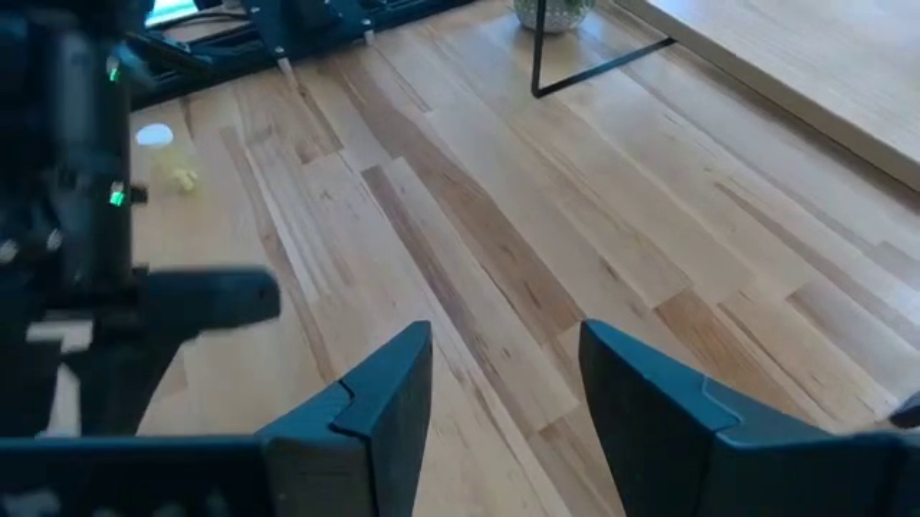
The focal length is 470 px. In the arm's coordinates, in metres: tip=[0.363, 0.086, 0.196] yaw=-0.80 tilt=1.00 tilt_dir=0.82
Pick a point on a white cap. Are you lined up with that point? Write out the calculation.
White cap: at (154, 137)
Going straight down, the gripper lands at: (514, 496)
Gap right in the image: about -0.284 m
Gap up in the image: about 0.258 m
Image right, in the arm's axes = (cos(yaw), sin(yaw)) = (cos(-0.80), sin(-0.80)) = (0.697, -0.717)
Image up, in the arm's axes = (-sin(yaw), cos(yaw)) = (0.717, 0.697)
Move = gap right * image right + gap up * image up = -0.284 * (0.697, -0.717) + 0.258 * (0.717, 0.697) = (-0.013, 0.383) m
Target = tip + move = (0.363, 0.086) + (-0.013, 0.383) = (0.350, 0.469) m
Length of the move = sqrt((-0.013)^2 + 0.383^2) = 0.383 m
Lined up (within 0.02 m)? 0.383 >= 0.02, so no
